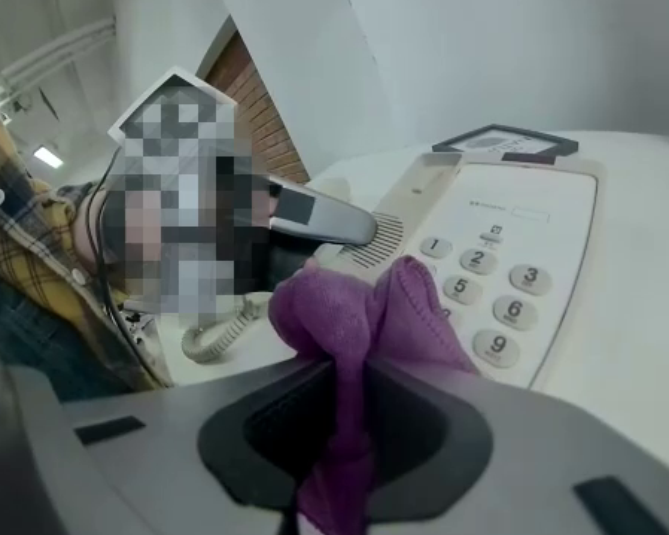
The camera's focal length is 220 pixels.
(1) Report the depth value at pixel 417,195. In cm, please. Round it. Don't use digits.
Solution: Seventeen centimetres.
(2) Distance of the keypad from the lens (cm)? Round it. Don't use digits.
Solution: Ten centimetres.
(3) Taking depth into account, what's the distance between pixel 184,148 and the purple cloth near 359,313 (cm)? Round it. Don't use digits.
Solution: Thirteen centimetres.
